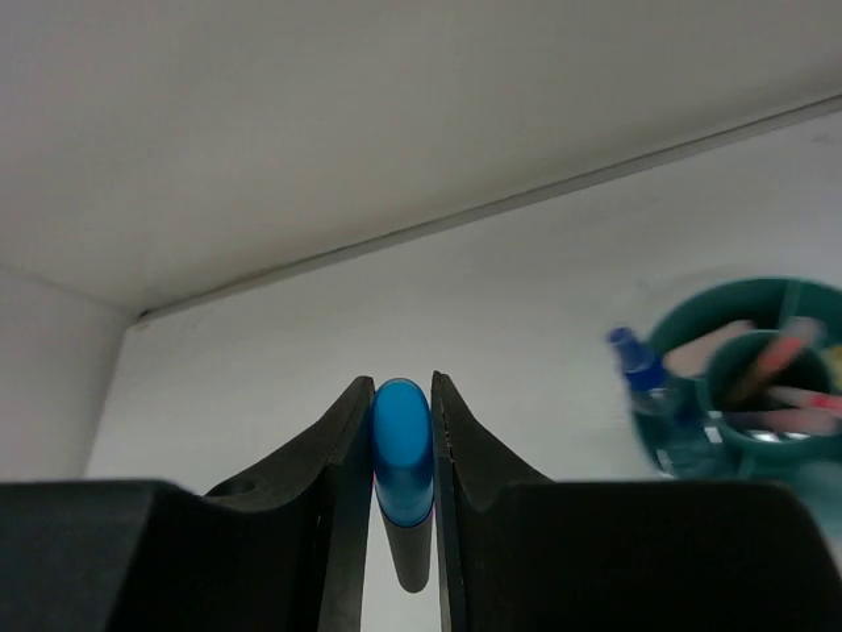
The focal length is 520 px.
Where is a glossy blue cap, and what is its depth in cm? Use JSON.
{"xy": [401, 427], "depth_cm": 12.6}
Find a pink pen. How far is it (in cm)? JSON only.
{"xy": [803, 332], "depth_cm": 25.2}
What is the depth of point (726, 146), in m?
0.446
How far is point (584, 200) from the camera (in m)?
0.502
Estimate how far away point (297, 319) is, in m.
0.665
